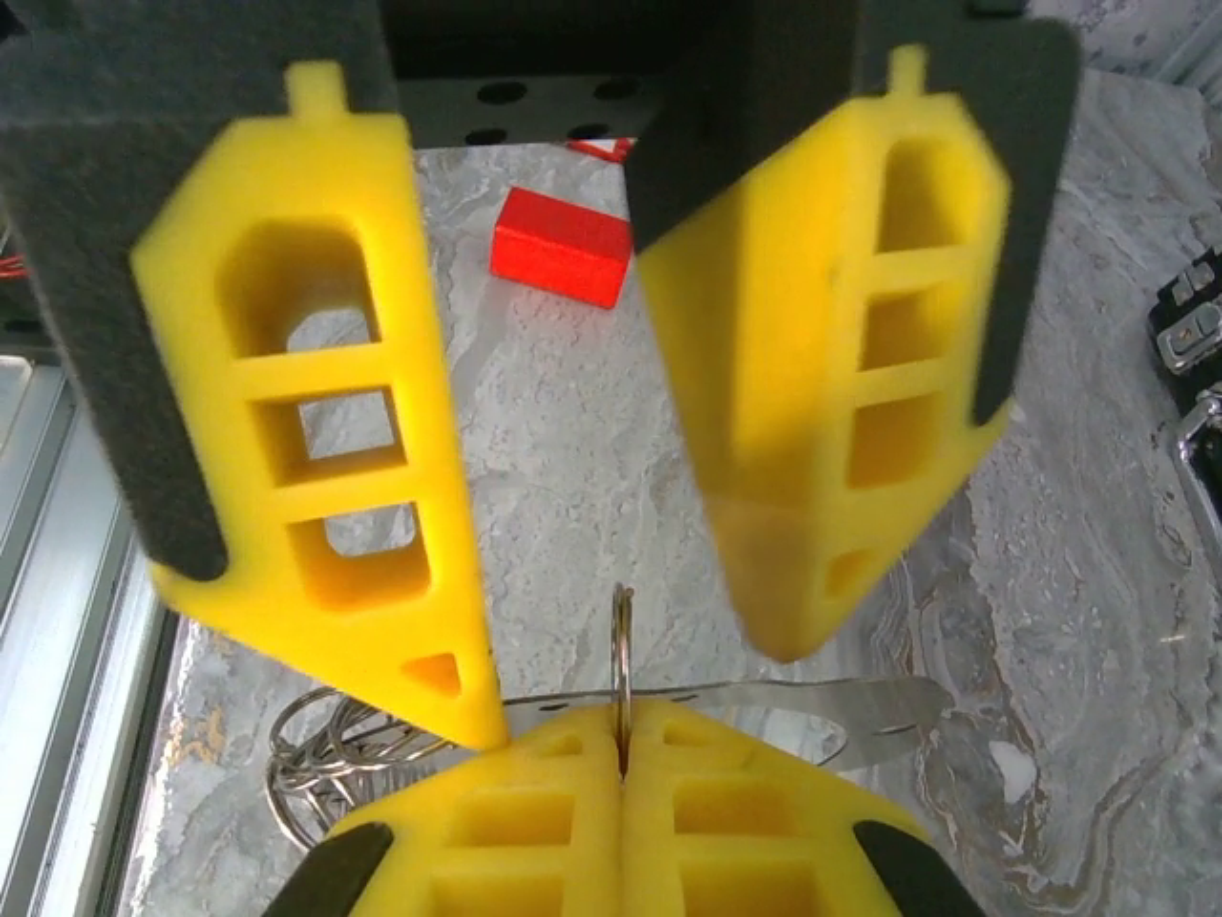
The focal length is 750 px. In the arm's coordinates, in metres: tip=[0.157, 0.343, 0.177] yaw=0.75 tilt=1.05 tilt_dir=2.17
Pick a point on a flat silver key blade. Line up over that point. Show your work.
Flat silver key blade: at (841, 703)
Where the gripper would land: (491, 868)
Error right in the image ≈ 0.123 m
Error up in the image ≈ 0.055 m
Image right, in the arm's axes = (cos(yaw), sin(yaw)) = (cos(0.75), sin(0.75)) = (0.732, 0.682)
Image up, in the arm's axes = (-sin(yaw), cos(yaw)) = (-0.682, 0.732)
Move = error right * image right + error up * image up = 0.123 * (0.732, 0.682) + 0.055 * (-0.682, 0.732) = (0.053, 0.124) m
Goal = tip + move = (0.157, 0.343) + (0.053, 0.124) = (0.210, 0.467) m
Distance to move = sqrt(0.053^2 + 0.124^2) = 0.135 m
Lined up already (within 0.02 m)? 0.135 >= 0.02, so no
